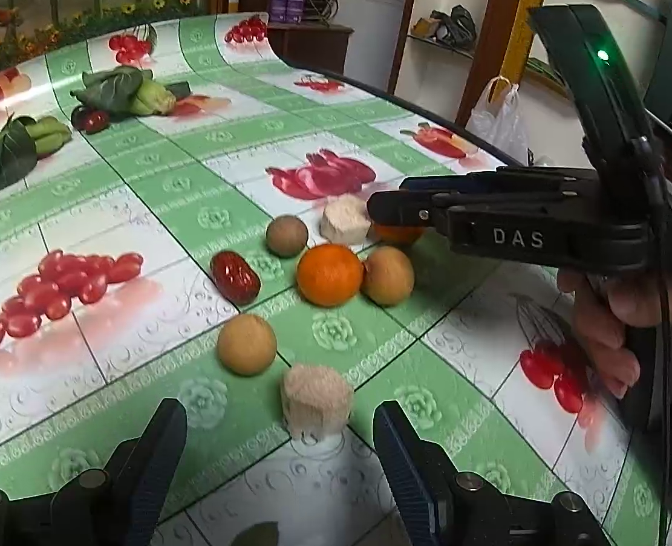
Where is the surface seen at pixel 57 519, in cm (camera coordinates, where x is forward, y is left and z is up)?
(4.6, 5.4, -4.8)

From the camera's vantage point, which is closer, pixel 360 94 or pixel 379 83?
pixel 360 94

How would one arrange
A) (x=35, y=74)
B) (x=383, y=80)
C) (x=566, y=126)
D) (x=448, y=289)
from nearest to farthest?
(x=448, y=289), (x=35, y=74), (x=566, y=126), (x=383, y=80)

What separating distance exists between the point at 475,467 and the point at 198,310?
0.14 m

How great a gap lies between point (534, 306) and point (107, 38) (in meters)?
0.56

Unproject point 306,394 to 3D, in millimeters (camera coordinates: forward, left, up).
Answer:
(120, 9, -41)

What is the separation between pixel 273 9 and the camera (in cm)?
120.5

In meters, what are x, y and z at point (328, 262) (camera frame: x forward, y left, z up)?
(0.167, 0.003, 0.005)

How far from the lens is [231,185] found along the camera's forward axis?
0.24m

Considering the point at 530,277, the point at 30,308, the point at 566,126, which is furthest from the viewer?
the point at 566,126

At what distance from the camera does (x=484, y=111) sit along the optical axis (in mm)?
996

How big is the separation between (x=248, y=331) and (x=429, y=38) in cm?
135.1

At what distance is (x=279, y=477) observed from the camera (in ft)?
0.38

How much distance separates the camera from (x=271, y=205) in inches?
9.13

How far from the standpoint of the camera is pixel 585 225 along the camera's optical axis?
108 millimetres

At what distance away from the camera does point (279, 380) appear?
0.14 m

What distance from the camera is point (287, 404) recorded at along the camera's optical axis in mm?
121

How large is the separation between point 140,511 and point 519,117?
118.1 centimetres

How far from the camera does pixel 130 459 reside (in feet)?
0.24

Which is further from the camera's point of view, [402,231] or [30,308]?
[402,231]

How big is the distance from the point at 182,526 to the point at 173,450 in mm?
33

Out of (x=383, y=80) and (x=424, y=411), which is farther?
(x=383, y=80)

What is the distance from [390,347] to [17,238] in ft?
0.76
